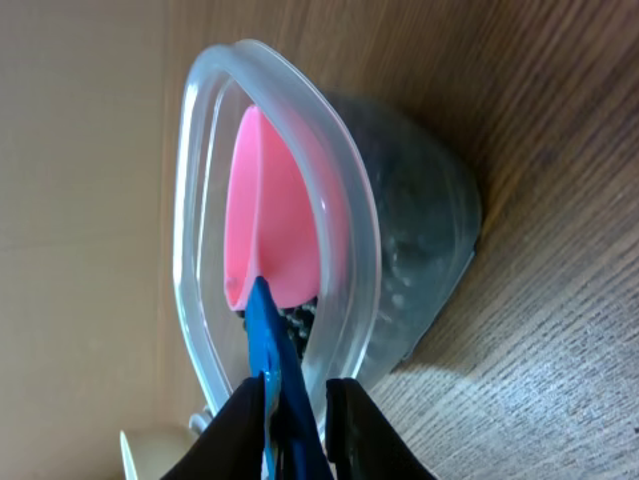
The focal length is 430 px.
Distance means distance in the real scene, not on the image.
- distance from pixel <362, 406> to pixel <290, 135>?
- 0.062 m
- distance from pixel <416, 143> to pixel <590, 188>?
- 0.050 m
- distance from pixel <203, 75> to pixel <326, 200>?
- 0.080 m
